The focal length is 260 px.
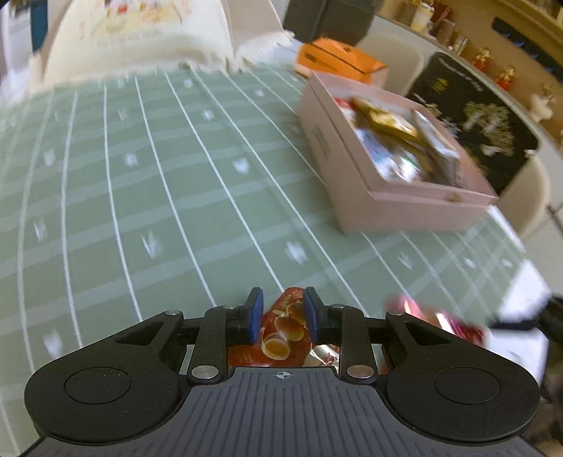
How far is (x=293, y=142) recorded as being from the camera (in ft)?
0.925

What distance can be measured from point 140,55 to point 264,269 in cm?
39.7

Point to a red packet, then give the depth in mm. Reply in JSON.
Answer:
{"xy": [282, 338], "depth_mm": 119}

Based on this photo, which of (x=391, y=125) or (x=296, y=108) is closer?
(x=391, y=125)

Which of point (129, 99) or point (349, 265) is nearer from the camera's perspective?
point (349, 265)

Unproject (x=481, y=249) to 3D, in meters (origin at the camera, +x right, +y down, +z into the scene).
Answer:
(0.260, 0.022, 0.271)

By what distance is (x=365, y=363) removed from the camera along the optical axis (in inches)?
2.49

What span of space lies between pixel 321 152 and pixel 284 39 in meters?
0.543

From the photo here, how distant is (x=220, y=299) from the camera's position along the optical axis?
163 millimetres

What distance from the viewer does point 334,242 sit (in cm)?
21.5

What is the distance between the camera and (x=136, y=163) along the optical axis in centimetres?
21.0

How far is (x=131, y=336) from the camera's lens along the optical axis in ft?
0.232

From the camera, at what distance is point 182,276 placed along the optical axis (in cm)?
16.5

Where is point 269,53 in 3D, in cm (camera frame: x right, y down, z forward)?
(-2.9, -39.6, 48.5)

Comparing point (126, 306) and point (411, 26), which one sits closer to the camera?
point (126, 306)

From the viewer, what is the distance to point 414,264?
0.735ft

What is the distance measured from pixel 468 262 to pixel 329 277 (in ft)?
0.614

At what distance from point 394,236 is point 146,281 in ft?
0.709
